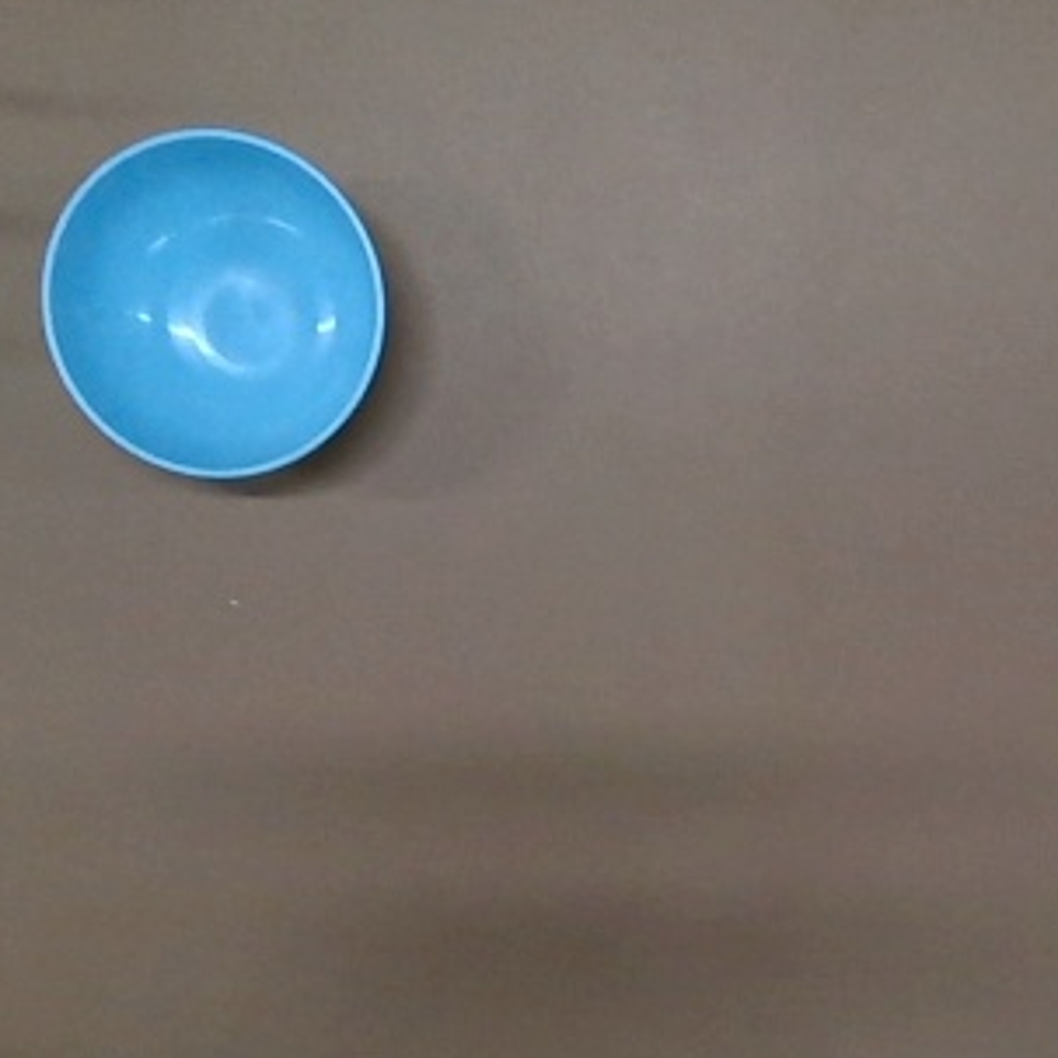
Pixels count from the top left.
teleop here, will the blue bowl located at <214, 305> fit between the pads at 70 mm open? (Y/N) N
